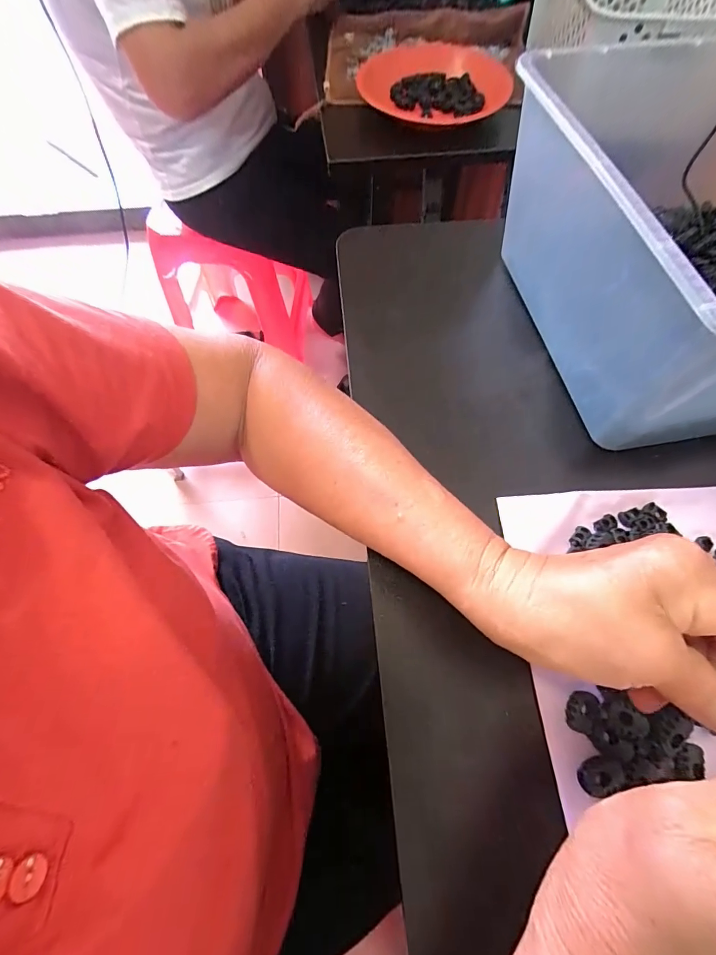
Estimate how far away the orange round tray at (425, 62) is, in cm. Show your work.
Endpoints: (356, 84), (514, 84)
Actual size ≈ 21.4 cm
Size in the image = 514 − 356 = 158 px
Focal length ≈ 410 px
Distance = focal length × actual size / size in the image = 410 × 21.4 / 158 = 55.5 cm
